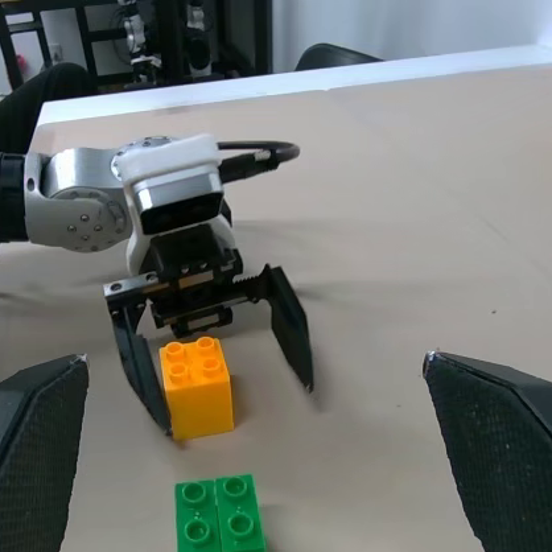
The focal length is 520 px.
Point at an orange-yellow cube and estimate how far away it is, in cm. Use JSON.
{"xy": [194, 373], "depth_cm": 26.6}
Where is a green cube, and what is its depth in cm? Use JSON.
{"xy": [197, 527], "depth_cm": 19.3}
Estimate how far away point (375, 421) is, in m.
0.274
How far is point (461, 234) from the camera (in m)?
0.414
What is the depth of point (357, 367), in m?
0.305
